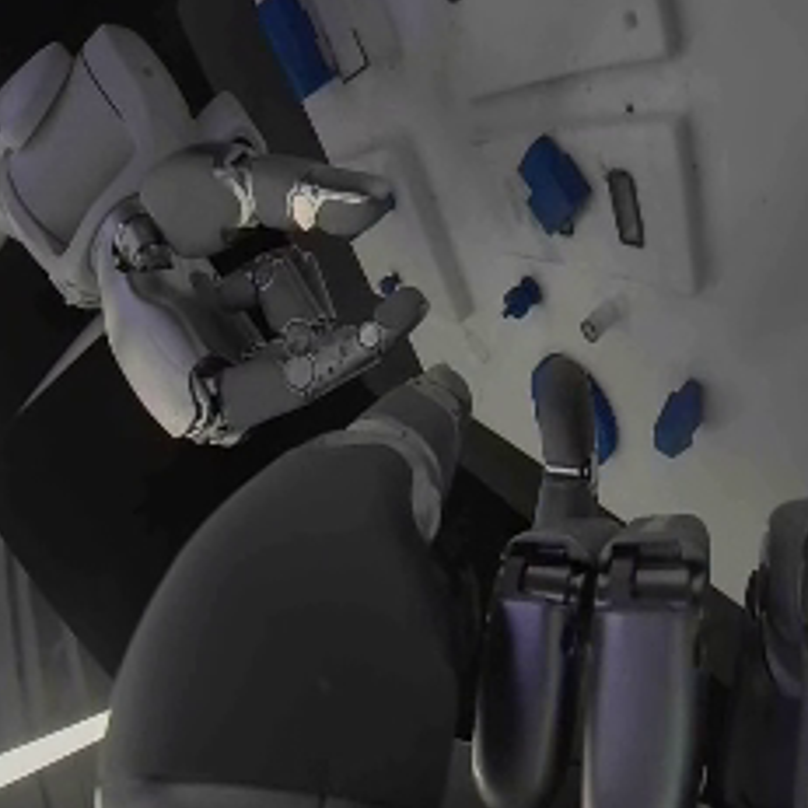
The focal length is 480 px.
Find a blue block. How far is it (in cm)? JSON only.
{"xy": [557, 183], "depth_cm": 15.8}
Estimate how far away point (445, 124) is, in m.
0.218
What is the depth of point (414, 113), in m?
0.233
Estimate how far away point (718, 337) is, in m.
0.161
